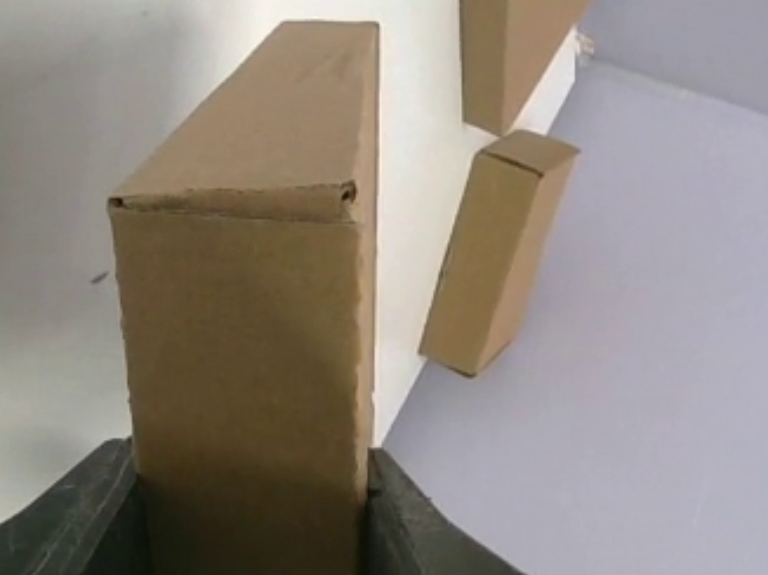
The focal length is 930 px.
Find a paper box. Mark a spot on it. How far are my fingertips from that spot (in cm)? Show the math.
Where the fingertips would meet: pixel (255, 455), depth ≈ 15.0 cm
Paper box: pixel (517, 182), depth ≈ 68.3 cm
Ahead = object depth - fingertip depth = 68.3 - 15.0 = 53.3 cm
Right of the fingertips ≈ 17.8 cm
Down from the fingertips ≈ -14.4 cm
Distance = sqrt(ahead^2 + right^2 + down^2) = sqrt(53.3^2 + 17.8^2 + (-14.4)^2) = 58.0 cm
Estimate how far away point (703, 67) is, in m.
0.816
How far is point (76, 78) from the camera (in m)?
0.291
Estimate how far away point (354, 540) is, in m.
0.123
